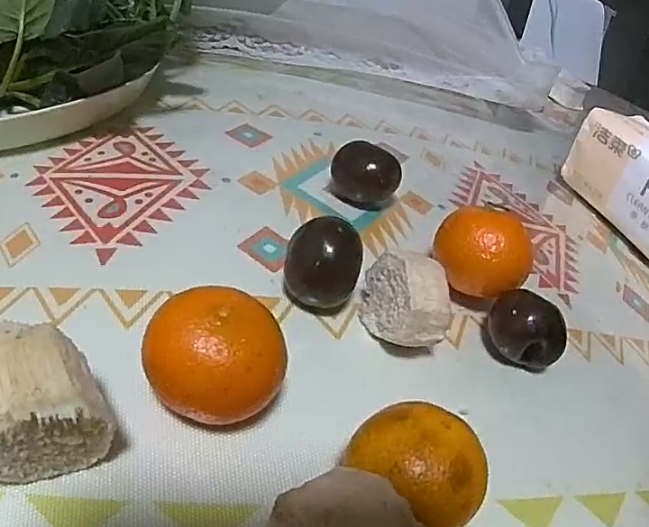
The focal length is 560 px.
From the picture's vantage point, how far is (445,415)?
12.0 centimetres

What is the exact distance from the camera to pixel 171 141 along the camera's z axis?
24.6cm

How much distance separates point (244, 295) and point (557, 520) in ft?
0.363

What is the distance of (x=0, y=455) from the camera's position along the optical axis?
0.313ft

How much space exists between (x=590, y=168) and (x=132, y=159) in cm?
25.2

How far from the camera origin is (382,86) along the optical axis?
366mm

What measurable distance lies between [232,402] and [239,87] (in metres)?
0.235

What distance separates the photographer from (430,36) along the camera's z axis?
35.5cm

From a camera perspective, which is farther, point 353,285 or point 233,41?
point 233,41

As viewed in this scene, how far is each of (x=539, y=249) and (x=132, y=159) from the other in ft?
0.621

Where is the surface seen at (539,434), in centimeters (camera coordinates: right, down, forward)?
(7.2, 5.0, 16.4)

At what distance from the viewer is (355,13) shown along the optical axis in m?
0.352

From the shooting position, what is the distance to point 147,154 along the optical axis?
0.764 ft

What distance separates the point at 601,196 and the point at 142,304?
268 mm

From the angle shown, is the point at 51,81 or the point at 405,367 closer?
the point at 405,367

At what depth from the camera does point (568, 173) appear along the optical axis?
1.045 feet

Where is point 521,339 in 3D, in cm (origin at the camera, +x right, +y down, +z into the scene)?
(6.6, 2.1, 17.4)

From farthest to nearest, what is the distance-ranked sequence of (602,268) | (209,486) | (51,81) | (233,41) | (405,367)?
(233,41) > (602,268) > (51,81) > (405,367) > (209,486)

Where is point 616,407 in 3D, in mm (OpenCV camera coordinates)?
(114, 45, 186)

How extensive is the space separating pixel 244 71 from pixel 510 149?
0.570ft

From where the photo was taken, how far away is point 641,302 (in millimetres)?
253

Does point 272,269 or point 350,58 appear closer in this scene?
point 272,269

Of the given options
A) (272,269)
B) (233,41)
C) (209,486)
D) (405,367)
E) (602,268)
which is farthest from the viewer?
(233,41)
